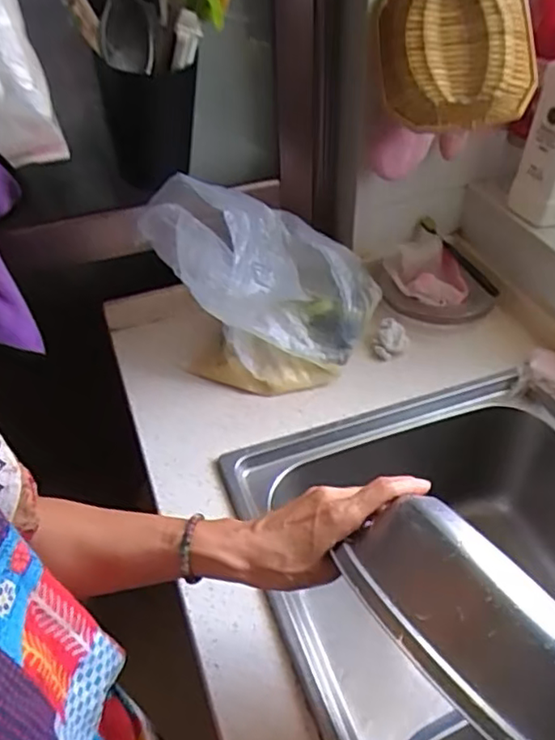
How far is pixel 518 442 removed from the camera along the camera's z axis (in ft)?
2.622

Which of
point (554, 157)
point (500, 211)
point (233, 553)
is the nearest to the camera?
point (233, 553)

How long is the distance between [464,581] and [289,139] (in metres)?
0.873

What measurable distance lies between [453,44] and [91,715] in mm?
756

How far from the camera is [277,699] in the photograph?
0.564m

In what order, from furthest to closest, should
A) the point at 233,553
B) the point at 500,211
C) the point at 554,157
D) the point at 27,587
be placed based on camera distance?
the point at 500,211, the point at 554,157, the point at 233,553, the point at 27,587

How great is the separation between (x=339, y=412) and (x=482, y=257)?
1.259 ft

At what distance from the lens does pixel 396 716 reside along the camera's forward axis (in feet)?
2.509

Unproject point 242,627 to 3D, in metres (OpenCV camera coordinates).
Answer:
(-0.034, 0.251, 0.614)

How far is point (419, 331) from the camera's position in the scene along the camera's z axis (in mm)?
920

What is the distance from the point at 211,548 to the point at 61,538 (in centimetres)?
10.6

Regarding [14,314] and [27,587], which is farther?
[14,314]

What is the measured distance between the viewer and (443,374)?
2.906ft

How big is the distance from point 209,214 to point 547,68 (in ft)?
1.591

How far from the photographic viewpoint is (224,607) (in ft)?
2.066

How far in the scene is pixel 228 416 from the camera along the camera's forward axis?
0.823 meters

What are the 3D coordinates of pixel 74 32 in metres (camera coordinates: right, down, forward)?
(-0.224, -0.373, 0.688)

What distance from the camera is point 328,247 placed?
834 millimetres

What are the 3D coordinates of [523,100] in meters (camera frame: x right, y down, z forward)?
(0.287, -0.314, 0.720)

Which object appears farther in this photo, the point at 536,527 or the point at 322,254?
the point at 322,254

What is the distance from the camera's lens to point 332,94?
940 millimetres

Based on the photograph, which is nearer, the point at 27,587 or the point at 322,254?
the point at 27,587

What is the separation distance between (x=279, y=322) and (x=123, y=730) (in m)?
0.497
